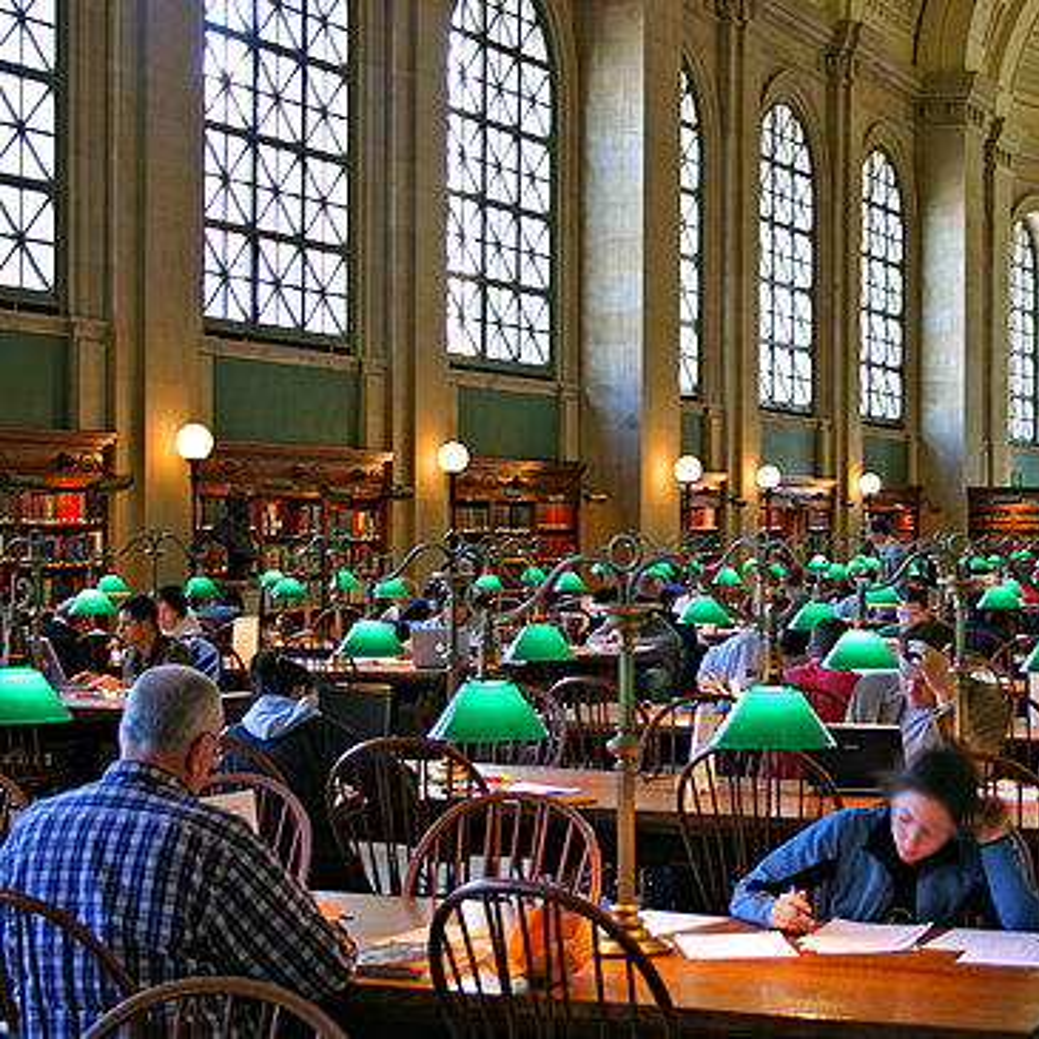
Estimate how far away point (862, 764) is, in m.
5.977
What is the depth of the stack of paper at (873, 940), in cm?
393.2
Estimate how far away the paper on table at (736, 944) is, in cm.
387.7
